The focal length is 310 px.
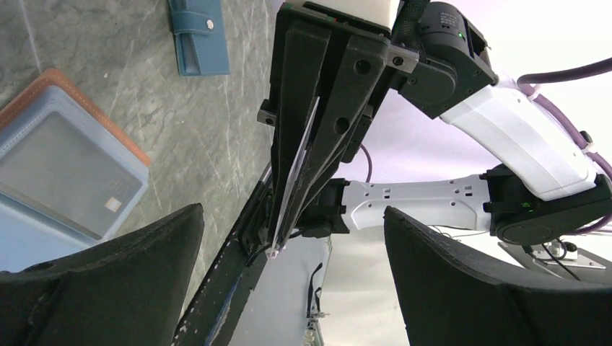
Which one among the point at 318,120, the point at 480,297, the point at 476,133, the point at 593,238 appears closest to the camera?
the point at 480,297

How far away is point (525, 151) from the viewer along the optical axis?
293mm

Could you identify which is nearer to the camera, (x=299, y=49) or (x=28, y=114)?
(x=299, y=49)

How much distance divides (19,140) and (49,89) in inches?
1.58

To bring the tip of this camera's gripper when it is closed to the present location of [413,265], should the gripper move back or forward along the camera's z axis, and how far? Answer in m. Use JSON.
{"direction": "back", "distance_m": 0.043}

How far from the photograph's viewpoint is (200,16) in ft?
1.04

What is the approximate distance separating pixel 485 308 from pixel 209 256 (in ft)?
1.23

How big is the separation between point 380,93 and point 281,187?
8.7 centimetres

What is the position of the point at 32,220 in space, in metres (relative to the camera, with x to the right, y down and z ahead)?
(-0.168, 0.028, 0.190)

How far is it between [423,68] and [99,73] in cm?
24.8

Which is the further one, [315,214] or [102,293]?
[315,214]

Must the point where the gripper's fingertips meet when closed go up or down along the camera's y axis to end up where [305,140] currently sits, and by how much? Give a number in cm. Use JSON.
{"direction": "up", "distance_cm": 3.7}

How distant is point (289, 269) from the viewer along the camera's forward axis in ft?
2.29

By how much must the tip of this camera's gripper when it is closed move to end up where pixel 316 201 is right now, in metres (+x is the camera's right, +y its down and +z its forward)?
(0.023, 0.023, 0.331)

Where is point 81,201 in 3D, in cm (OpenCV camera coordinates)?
(-15.5, 1.8, 21.4)

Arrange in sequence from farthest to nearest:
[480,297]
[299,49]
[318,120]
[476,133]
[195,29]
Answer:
1. [195,29]
2. [476,133]
3. [318,120]
4. [299,49]
5. [480,297]

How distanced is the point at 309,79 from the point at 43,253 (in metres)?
0.20

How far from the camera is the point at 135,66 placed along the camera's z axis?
27.7cm

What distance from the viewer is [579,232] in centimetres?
35.3

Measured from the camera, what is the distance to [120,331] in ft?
0.27

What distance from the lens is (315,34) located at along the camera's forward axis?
149mm

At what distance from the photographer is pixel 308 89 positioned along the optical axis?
0.16m

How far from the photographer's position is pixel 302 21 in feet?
0.50

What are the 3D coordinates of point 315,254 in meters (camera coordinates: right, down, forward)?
(0.030, 0.227, 0.895)

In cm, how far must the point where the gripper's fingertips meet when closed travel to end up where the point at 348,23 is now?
9.8

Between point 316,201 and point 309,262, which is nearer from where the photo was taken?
point 316,201

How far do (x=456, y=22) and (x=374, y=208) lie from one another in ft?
0.86
